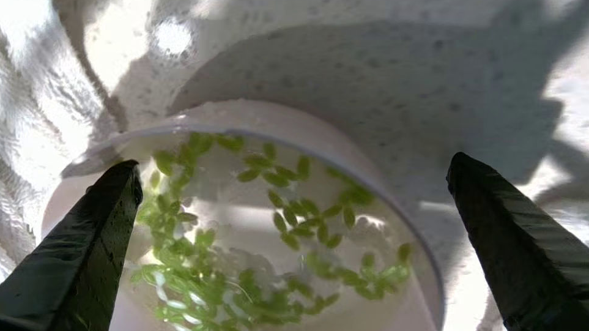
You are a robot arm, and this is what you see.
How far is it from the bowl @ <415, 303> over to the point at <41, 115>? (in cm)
About 13.9 cm apart.
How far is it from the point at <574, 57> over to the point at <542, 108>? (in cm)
About 1.5 cm apart.
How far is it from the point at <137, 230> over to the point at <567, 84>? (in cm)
About 14.5 cm apart.
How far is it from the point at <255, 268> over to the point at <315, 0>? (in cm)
About 9.7 cm apart.
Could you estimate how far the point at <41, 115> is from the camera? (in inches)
Approximately 4.9 in.
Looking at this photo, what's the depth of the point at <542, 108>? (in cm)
Looks like 12.0 cm.
